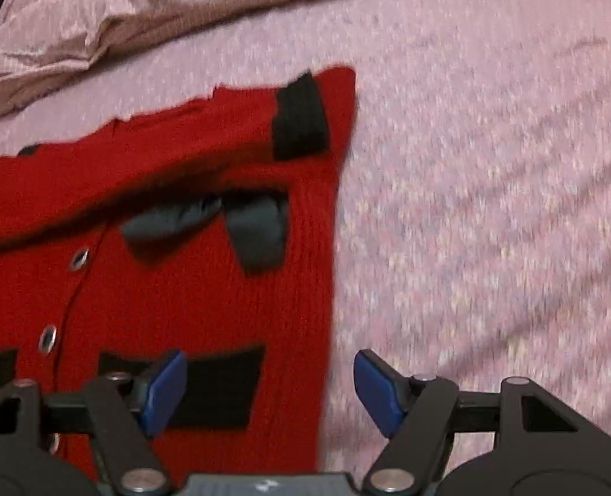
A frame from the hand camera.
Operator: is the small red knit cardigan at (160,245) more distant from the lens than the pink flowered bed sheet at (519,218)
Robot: yes
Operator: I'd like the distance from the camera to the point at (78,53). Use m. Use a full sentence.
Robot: The point at (78,53) lies at roughly 0.650 metres from the camera.
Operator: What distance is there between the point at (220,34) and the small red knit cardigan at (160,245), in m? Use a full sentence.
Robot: A straight line from the point at (220,34) to the small red knit cardigan at (160,245) would be 0.466 metres long.
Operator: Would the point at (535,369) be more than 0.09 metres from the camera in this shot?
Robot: yes
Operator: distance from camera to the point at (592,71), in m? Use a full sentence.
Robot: The camera sees the point at (592,71) at a depth of 0.338 metres.
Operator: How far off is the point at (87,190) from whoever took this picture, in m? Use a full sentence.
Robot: The camera sees the point at (87,190) at a depth of 0.329 metres.
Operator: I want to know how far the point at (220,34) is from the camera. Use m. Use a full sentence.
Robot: The photo places the point at (220,34) at a depth of 0.611 metres.
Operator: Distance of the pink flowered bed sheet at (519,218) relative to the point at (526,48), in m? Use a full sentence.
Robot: The point at (526,48) and the pink flowered bed sheet at (519,218) are 0.278 metres apart.
